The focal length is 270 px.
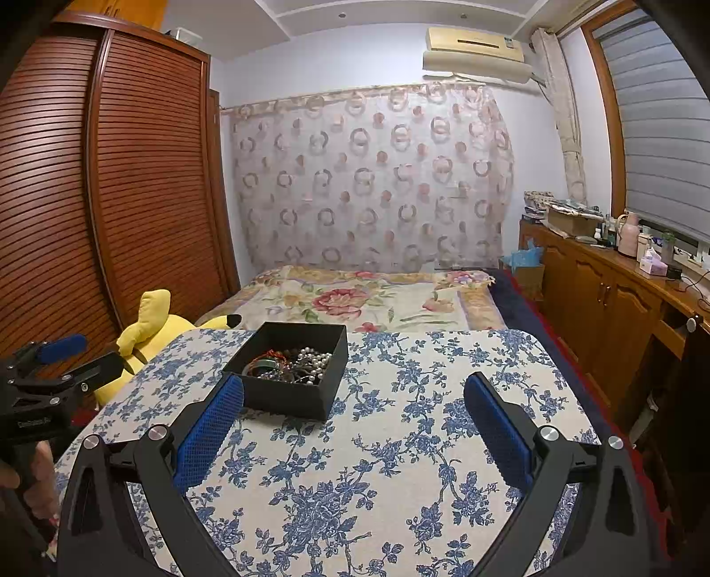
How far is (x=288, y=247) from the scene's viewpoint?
2.272 meters

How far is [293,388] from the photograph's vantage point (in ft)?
0.894

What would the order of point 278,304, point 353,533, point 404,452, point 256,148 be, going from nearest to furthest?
point 353,533 → point 404,452 → point 278,304 → point 256,148

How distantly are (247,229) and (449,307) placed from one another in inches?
73.64

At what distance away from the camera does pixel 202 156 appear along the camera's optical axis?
109.7cm

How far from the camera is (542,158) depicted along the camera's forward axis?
5.350 feet

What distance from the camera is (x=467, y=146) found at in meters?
1.727

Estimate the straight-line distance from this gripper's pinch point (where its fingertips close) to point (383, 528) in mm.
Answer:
159

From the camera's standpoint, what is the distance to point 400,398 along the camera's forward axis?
0.314 m

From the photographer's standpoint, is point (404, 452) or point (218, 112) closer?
point (404, 452)

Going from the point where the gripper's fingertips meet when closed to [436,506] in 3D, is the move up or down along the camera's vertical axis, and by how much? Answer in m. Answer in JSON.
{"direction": "down", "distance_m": 0.143}

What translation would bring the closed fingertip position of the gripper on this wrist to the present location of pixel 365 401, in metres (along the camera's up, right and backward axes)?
(-0.086, 0.013, -0.186)

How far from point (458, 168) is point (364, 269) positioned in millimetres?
1125

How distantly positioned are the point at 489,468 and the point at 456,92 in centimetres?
232.7

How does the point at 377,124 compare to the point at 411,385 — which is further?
the point at 377,124

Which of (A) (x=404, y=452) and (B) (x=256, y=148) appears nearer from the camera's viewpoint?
(A) (x=404, y=452)

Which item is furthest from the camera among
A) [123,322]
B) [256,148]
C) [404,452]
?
[256,148]

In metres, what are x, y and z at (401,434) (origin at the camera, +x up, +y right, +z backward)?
(-0.143, 0.051, -0.263)

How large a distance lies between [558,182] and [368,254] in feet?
5.889

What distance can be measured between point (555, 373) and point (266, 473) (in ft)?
1.270

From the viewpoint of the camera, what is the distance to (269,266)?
7.749ft

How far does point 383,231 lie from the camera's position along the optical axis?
212.2cm

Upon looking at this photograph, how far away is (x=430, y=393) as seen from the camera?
31.6cm

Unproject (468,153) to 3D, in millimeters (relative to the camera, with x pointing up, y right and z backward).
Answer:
(1120, 880, -1748)

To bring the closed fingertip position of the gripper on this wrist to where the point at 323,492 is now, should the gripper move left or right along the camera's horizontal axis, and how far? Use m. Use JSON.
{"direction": "left", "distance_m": 0.029}

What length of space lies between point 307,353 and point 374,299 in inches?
35.10

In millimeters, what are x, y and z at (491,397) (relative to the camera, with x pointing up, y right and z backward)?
(-35, 49, -84)
